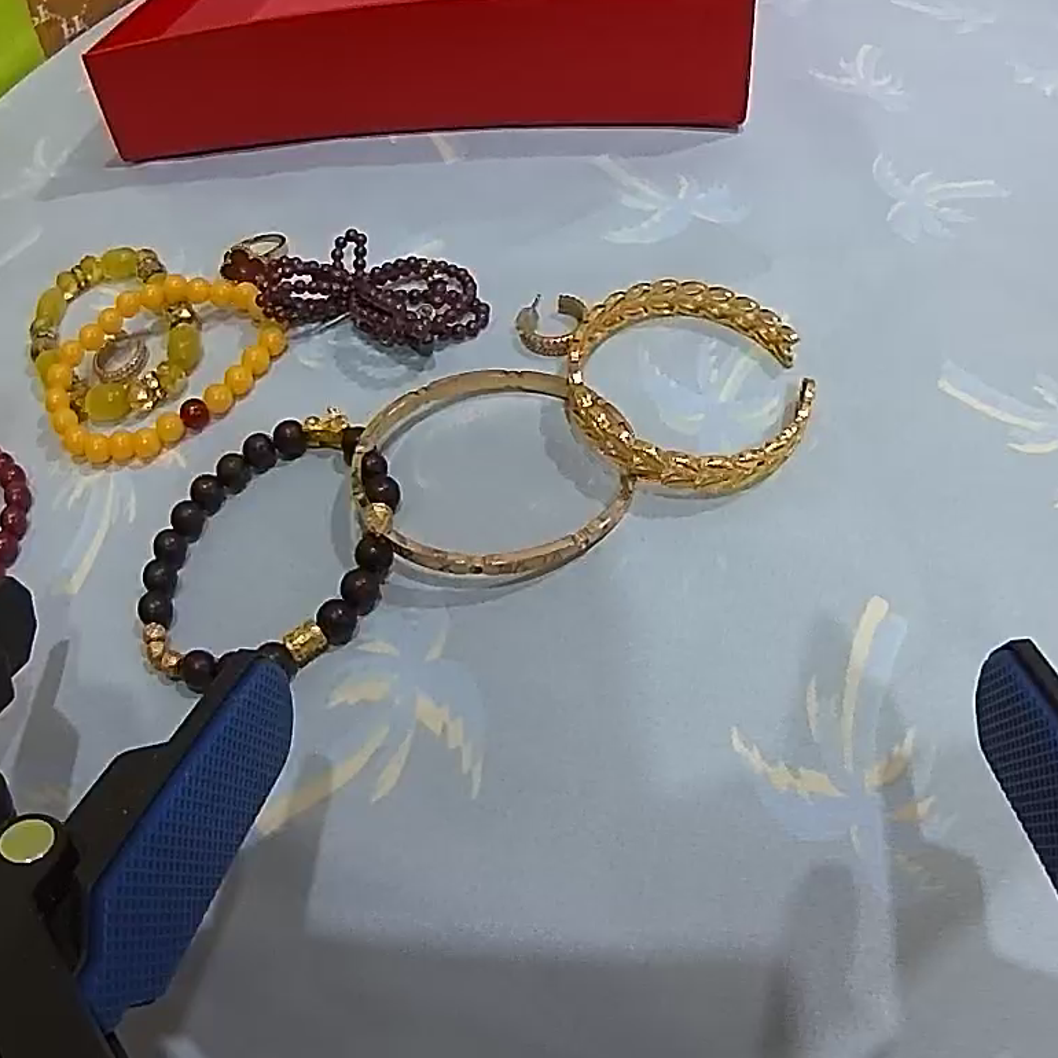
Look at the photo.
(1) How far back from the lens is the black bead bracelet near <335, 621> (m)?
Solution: 0.155 m.
